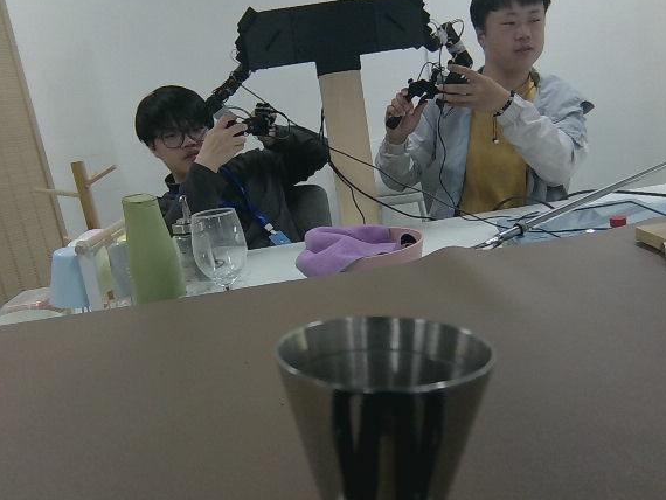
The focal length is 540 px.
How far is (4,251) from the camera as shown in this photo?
187.0 cm

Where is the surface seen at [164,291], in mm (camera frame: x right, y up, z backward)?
(-234, -58, -754)

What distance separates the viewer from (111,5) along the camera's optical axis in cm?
233.5

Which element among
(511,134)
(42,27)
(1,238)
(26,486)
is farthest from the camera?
(42,27)

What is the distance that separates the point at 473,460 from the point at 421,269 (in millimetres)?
377

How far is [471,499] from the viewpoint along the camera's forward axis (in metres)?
0.28

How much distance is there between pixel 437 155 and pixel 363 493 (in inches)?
58.56

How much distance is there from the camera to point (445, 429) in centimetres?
11.7

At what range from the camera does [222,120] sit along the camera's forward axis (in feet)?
4.49

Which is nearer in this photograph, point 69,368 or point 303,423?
point 303,423

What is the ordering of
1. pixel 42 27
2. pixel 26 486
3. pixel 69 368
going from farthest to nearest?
1. pixel 42 27
2. pixel 69 368
3. pixel 26 486

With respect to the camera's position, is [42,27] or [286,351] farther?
[42,27]

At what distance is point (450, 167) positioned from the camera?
1520 mm

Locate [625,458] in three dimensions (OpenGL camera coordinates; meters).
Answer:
(0.159, -0.113, -0.293)

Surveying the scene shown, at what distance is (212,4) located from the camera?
7.772ft

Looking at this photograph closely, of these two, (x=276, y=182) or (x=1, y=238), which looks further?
(x=1, y=238)

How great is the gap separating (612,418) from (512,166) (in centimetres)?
122.2

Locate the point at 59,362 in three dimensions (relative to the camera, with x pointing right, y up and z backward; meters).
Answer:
(-0.277, -0.114, -0.550)

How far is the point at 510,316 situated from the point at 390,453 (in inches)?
16.26

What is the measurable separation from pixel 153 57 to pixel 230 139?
4.270 feet

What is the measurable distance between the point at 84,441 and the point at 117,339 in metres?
0.21

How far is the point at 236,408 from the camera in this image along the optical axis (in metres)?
0.41

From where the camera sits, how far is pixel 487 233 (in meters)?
1.20
